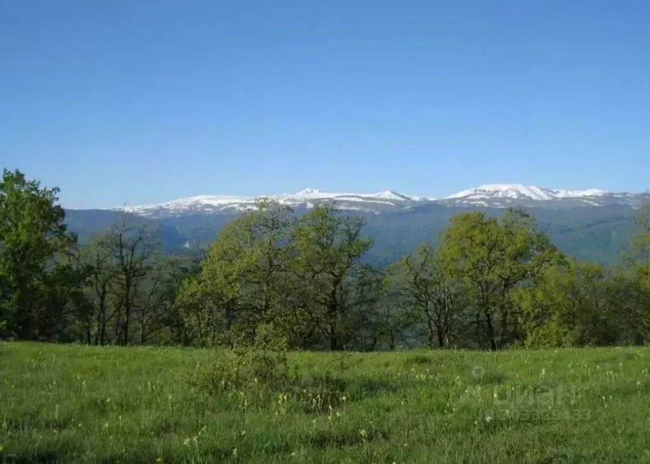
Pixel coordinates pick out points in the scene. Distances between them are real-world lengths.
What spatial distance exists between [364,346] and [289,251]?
14356 mm

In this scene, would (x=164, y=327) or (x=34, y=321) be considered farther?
(x=164, y=327)

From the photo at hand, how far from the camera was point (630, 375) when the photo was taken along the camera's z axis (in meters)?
12.0

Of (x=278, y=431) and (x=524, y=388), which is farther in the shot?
(x=524, y=388)

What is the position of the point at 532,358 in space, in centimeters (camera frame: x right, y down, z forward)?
(608, 371, 1714)

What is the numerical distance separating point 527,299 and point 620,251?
1208 cm

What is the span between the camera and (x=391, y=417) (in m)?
8.27

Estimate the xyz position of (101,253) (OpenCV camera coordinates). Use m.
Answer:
(-22.65, 2.19, 59.31)

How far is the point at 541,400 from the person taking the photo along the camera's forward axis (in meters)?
9.43

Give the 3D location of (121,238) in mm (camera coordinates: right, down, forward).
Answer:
(-20536, 705, 58969)

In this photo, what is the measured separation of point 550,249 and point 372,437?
5032 centimetres

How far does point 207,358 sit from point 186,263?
56.4 m

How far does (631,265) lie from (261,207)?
36063 millimetres

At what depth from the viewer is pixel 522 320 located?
180ft

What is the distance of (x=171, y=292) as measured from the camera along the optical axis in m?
64.4

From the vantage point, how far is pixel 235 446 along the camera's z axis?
6.86m

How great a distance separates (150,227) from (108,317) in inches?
482

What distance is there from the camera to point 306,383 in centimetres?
1070

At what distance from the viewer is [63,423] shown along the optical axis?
26.9 ft

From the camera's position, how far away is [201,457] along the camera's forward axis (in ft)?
21.3

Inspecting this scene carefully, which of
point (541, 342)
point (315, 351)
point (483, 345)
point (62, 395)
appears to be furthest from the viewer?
point (483, 345)

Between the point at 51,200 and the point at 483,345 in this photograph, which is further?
the point at 483,345

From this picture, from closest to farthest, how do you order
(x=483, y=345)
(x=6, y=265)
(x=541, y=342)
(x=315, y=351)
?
(x=315, y=351), (x=6, y=265), (x=541, y=342), (x=483, y=345)
